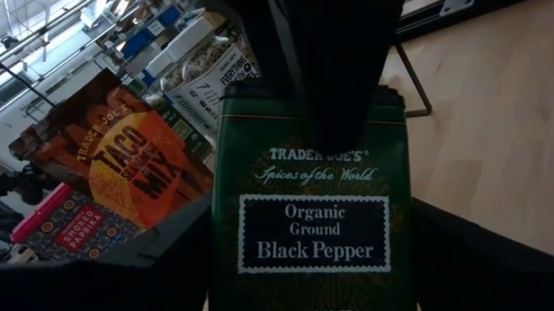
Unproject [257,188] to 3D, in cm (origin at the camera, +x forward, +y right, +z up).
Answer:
(8.3, -0.5, -0.9)

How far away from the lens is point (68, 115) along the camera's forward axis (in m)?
0.200

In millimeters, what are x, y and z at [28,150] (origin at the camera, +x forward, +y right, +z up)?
(187, -159, 3)

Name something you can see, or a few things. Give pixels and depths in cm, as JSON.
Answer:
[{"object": "green black pepper tin", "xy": [312, 226], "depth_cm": 8.2}]

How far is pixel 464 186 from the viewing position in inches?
10.77

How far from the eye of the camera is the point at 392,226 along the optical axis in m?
0.084

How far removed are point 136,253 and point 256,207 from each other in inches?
1.26

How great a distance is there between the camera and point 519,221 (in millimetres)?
224

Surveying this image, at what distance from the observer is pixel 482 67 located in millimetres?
369

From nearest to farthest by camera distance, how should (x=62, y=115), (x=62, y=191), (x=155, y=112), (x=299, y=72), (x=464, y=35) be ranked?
(x=299, y=72), (x=62, y=115), (x=155, y=112), (x=62, y=191), (x=464, y=35)

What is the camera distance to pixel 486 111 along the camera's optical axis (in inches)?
12.57

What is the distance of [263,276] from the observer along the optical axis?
0.079 metres

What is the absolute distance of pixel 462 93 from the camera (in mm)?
362

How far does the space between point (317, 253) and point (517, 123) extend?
311 millimetres

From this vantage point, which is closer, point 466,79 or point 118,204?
point 118,204

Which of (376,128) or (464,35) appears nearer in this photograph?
(376,128)

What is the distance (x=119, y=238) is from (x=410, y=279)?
281 mm
